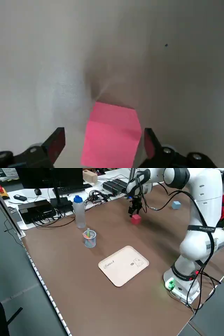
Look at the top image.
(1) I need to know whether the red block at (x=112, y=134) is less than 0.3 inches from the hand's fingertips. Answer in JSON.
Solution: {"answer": false}
